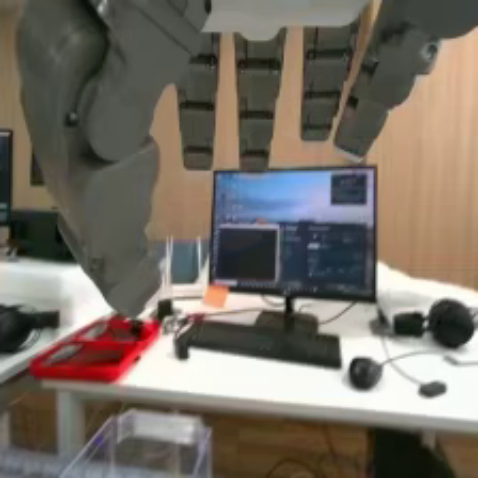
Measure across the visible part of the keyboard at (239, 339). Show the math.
Physical span ≈ 43.0 cm
Opposite edges: (185, 333), (339, 352)
Apparent span = √((339 − 185)² + (352 − 333)²) = 155 px
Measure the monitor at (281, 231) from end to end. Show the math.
Physical span ≈ 53.3 cm
Opposite edges: (212, 230), (375, 234)
Apparent span = √((375 − 212)² + (234 − 230)²) = 163 px
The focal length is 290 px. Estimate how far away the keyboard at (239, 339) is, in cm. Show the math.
Depth = focal length × physical span ÷ apparent span = 290 × 43.0 ÷ 155 = 80.5 cm
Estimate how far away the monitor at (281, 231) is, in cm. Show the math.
Depth = focal length × physical span ÷ apparent span = 290 × 53.3 ÷ 163 = 94.8 cm
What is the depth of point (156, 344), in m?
0.82
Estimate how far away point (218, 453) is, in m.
1.62
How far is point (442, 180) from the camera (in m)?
2.26
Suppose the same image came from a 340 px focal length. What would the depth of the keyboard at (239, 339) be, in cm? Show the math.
Depth = focal length × physical span ÷ apparent span = 340 × 43.0 ÷ 155 = 94.3 cm
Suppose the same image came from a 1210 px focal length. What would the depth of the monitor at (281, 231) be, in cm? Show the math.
Depth = focal length × physical span ÷ apparent span = 1210 × 53.3 ÷ 163 = 395.7 cm
